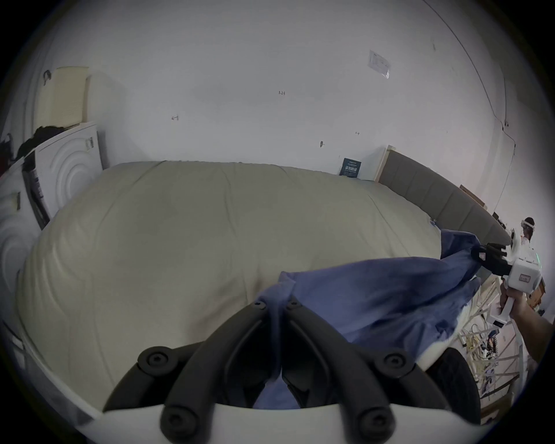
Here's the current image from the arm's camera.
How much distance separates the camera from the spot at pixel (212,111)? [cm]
The depth is 79.0 cm.
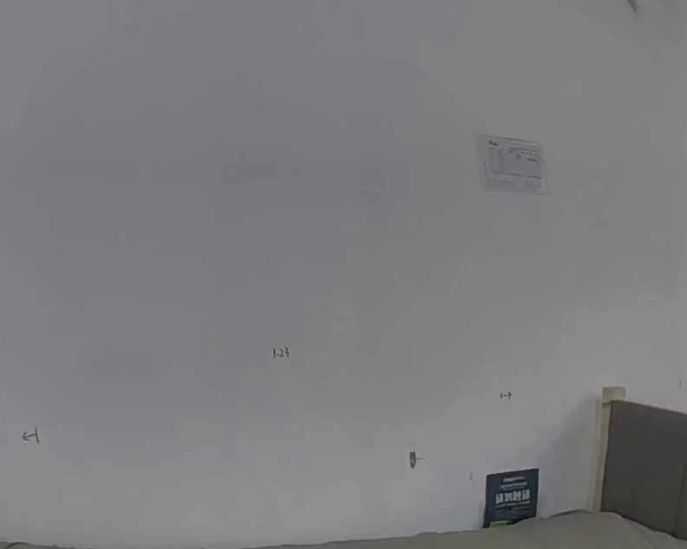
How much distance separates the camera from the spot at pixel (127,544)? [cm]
The depth is 100.5 cm.
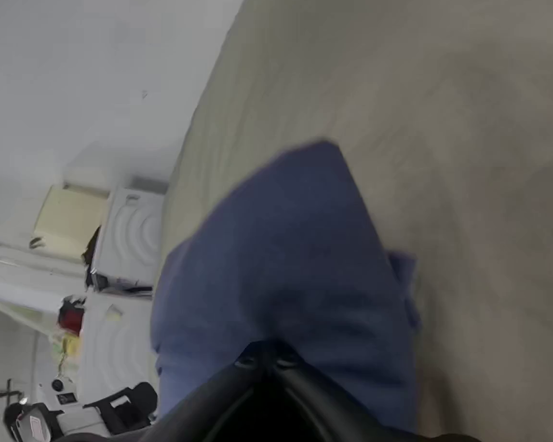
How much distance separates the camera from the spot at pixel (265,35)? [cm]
The depth is 32.8 cm.
